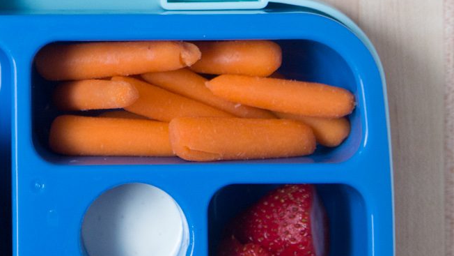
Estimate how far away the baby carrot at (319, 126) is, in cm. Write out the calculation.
Endpoints: (277, 116), (350, 122)
Physical size: about 2.5 cm
Size in the image = sqrt((350 - 277)^2 + (122 - 116)^2) = 73 px
Focal length: about 1610 px
Distance from the camera = focal length * physical size / size in the image = 1610 * 2.5 / 73 = 55.1 cm
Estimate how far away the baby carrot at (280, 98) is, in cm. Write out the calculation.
Endpoints: (207, 85), (354, 104)
Physical size: about 5.1 cm
Size in the image = sqrt((354 - 207)^2 + (104 - 85)^2) = 148 px
Distance from the camera = focal length * physical size / size in the image = 1610 * 5.1 / 148 = 55.5 cm
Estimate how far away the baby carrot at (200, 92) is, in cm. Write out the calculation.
Endpoints: (160, 72), (274, 116)
Physical size: about 4.3 cm
Size in the image = sqrt((274 - 160)^2 + (116 - 72)^2) = 122 px
Distance from the camera = focal length * physical size / size in the image = 1610 * 4.3 / 122 = 56.7 cm
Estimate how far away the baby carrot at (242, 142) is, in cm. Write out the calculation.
Endpoints: (168, 138), (315, 138)
Physical size: about 5.0 cm
Size in the image = 315 - 168 = 147 px
Distance from the camera = focal length * physical size / size in the image = 1610 * 5.0 / 147 = 54.8 cm
